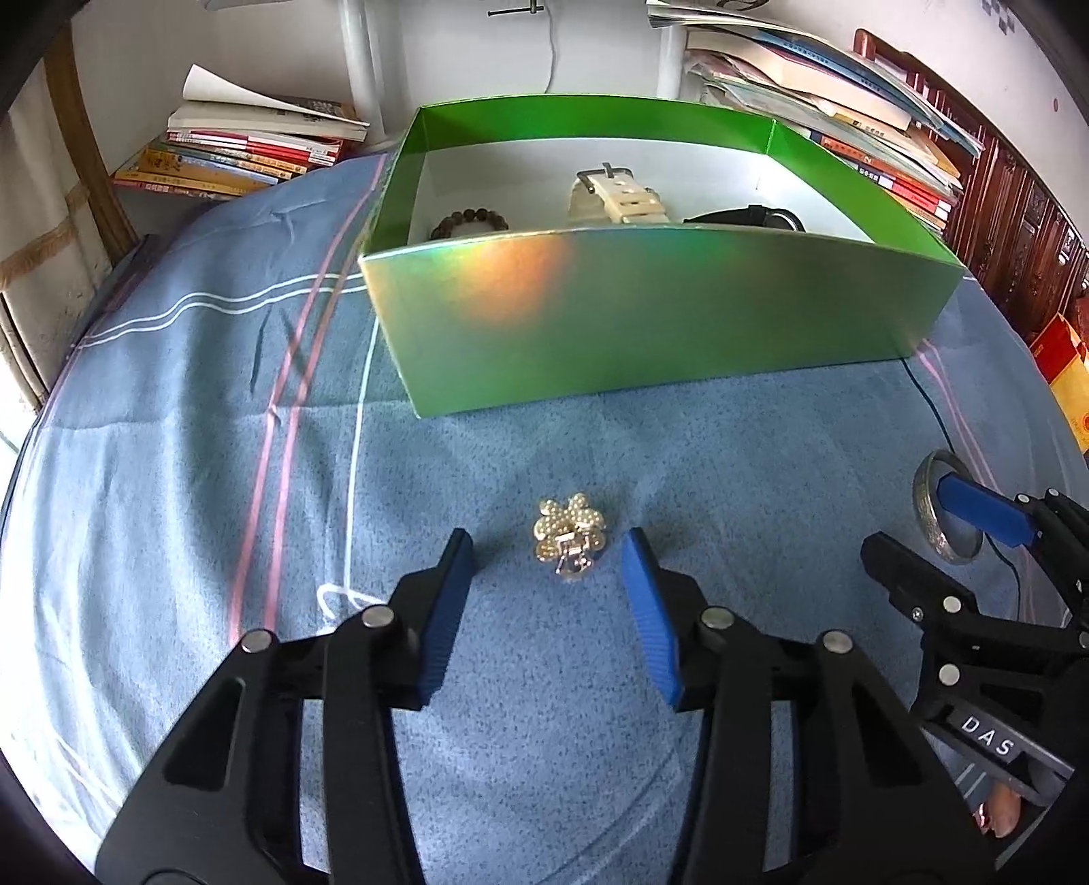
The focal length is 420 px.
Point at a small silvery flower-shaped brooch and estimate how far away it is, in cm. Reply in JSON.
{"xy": [569, 533], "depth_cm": 12.4}
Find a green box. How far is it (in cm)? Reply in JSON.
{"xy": [516, 314], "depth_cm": 11.9}
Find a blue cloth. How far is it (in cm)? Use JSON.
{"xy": [546, 763], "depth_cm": 9.1}
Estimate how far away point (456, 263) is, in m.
0.100
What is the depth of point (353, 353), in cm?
17.7
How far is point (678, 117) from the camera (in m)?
0.226
